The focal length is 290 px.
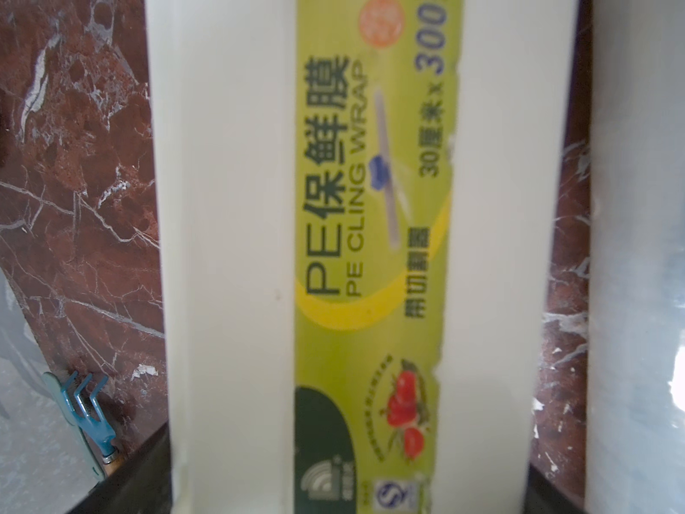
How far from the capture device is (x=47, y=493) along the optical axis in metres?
0.419

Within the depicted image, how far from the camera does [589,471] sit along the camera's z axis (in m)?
0.193

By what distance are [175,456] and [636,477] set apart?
0.848 ft

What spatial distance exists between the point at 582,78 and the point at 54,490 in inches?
30.32

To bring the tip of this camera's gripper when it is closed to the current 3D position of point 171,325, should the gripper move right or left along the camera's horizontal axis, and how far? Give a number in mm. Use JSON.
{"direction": "left", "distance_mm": 33}

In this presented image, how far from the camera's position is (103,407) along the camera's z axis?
0.370m

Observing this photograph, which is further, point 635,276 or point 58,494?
point 58,494

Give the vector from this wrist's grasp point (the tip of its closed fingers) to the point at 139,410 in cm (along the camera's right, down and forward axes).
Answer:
(-25.3, 12.8, 24.9)

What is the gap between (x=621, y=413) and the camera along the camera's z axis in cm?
17.8

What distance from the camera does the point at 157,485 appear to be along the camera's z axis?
76mm

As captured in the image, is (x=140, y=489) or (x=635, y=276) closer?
(x=140, y=489)

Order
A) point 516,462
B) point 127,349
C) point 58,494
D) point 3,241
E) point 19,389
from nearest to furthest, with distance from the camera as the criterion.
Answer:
point 516,462 → point 127,349 → point 3,241 → point 19,389 → point 58,494

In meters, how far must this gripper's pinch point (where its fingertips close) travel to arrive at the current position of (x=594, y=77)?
0.179

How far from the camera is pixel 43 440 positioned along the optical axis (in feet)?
1.383

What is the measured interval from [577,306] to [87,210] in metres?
0.405

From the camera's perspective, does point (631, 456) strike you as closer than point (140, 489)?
No

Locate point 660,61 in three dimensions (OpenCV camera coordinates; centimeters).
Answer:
(13.5, -7.8, 13.4)

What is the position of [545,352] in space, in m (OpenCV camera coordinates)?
(0.120, 0.053, 0.181)

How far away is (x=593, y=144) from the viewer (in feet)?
0.485

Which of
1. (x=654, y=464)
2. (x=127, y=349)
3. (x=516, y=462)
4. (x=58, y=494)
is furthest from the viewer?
(x=58, y=494)

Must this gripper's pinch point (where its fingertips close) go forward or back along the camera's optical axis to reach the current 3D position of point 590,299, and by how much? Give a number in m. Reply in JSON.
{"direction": "forward", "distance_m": 0.072}

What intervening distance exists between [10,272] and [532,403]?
0.568 m

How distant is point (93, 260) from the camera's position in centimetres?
29.1

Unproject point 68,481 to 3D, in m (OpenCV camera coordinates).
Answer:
(-0.456, 0.348, 0.445)

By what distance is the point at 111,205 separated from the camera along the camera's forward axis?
0.260 m

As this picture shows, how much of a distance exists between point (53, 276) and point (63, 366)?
0.140m

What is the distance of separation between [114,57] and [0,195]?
0.261m
